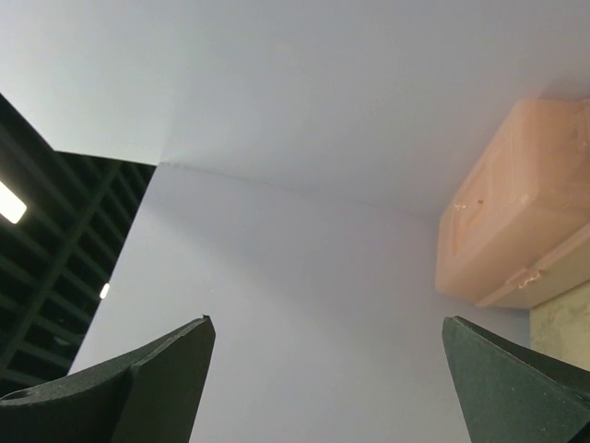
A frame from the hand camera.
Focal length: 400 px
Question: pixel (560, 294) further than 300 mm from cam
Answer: yes

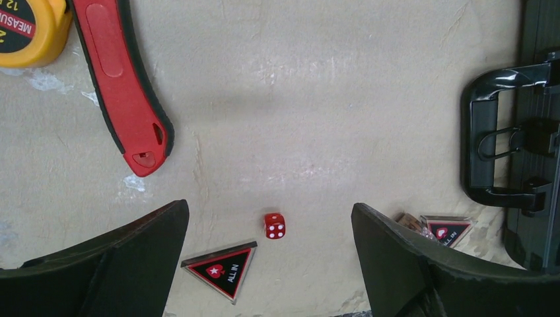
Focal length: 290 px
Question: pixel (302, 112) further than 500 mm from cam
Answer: no

